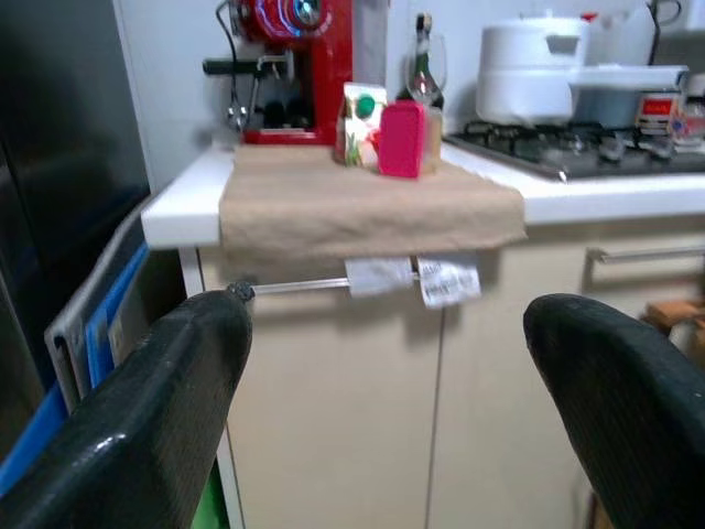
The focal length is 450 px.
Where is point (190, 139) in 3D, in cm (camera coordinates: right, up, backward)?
(-35.0, 27.1, -96.1)

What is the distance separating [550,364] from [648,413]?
29mm

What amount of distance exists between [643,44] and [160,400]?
3.608 ft

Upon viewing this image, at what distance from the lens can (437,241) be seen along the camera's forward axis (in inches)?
19.45

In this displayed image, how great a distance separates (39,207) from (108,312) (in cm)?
17.1

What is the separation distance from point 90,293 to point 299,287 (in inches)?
8.71

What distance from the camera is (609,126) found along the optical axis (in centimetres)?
91.6

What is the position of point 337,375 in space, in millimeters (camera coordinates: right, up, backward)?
(-20, -142, -580)

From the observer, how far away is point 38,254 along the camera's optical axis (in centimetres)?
49.4

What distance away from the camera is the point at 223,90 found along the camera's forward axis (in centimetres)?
93.6

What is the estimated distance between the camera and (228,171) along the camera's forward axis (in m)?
0.657

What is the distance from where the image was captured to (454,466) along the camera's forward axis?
697 mm

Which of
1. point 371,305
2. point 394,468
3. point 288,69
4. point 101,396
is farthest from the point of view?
point 288,69

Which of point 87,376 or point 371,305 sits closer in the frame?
point 87,376

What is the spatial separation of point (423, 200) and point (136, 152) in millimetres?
622

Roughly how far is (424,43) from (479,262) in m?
0.555

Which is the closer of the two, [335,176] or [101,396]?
[101,396]

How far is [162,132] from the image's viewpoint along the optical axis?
94.6 centimetres

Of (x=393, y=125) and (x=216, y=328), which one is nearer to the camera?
(x=216, y=328)

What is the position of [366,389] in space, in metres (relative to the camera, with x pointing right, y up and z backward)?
(0.018, -0.166, -0.599)

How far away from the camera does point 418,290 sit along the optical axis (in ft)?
1.789

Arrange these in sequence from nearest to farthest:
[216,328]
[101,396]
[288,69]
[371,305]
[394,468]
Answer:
[101,396] < [216,328] < [371,305] < [394,468] < [288,69]

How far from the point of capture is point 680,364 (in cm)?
6.5
